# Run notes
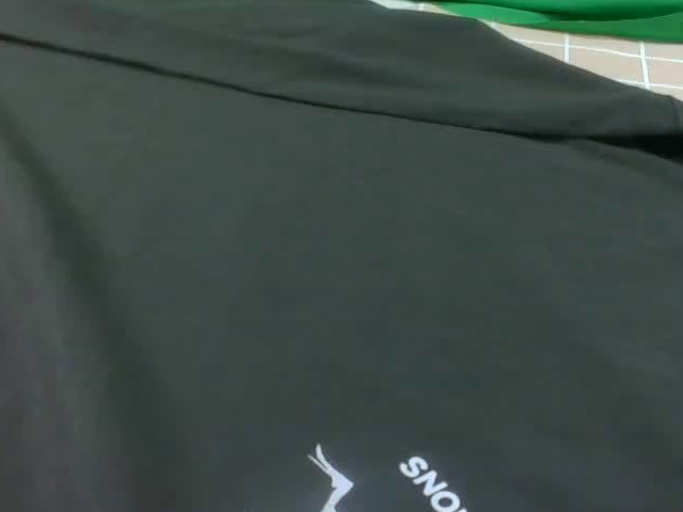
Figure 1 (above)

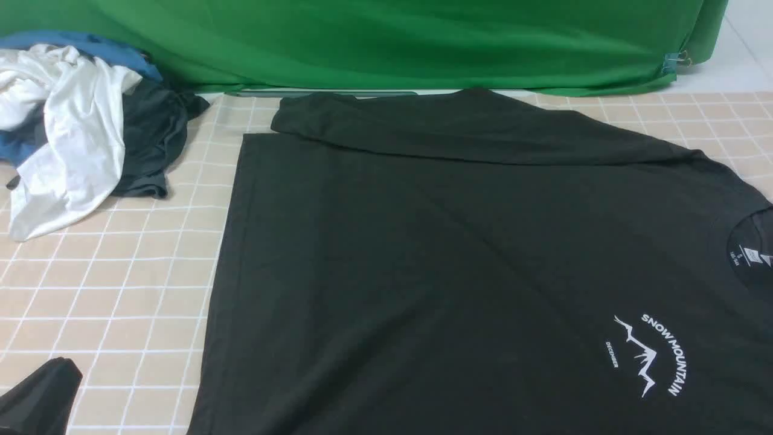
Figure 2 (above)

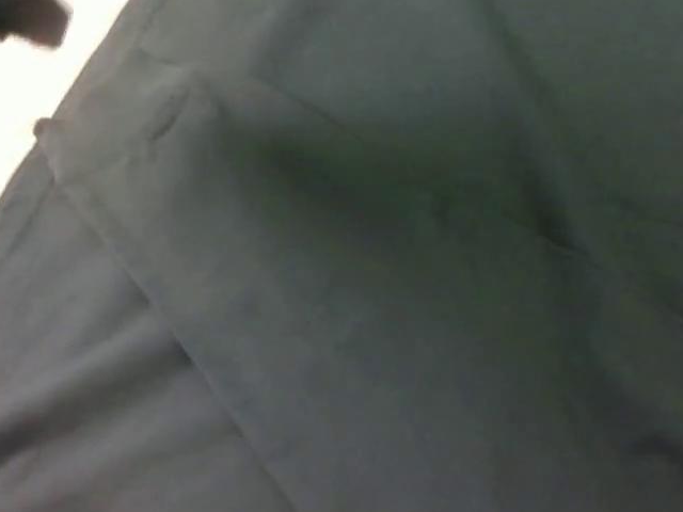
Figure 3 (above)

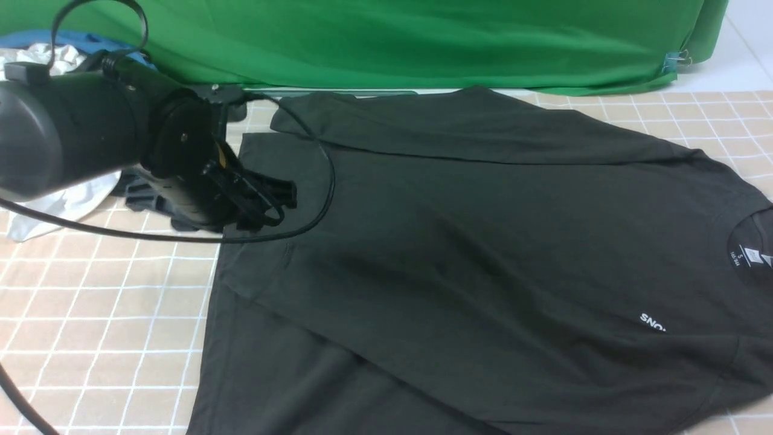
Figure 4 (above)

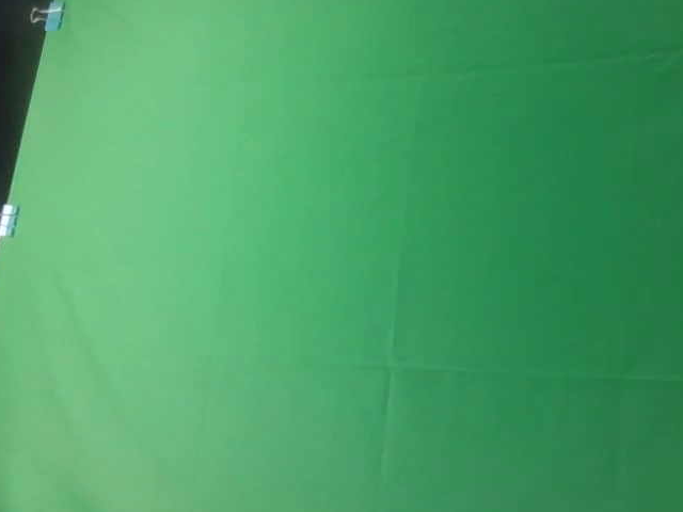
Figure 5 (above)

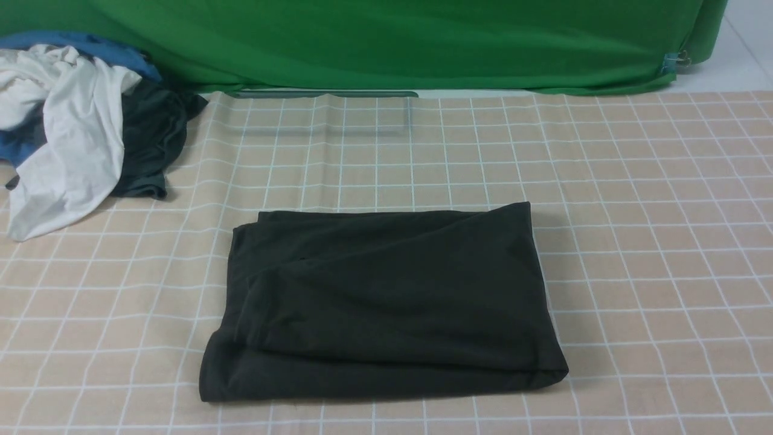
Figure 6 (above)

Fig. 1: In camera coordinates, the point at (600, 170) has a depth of 47 centimeters.
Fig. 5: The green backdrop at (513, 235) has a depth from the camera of 63 centimeters.
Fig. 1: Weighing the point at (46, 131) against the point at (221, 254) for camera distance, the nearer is the point at (221, 254).
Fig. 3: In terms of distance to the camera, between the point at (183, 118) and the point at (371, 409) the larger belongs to the point at (183, 118).
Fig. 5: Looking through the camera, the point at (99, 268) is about 80 centimeters away.
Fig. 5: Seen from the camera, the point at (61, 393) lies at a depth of 79 centimeters.
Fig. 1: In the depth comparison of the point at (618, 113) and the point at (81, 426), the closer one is the point at (81, 426).
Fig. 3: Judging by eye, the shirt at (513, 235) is 45 centimeters from the camera.
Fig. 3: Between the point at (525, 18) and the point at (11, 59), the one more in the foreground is the point at (525, 18).
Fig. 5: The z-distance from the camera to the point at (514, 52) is 66 centimeters.
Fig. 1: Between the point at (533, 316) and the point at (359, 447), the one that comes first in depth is the point at (359, 447).
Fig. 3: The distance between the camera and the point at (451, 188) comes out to 48 centimeters.
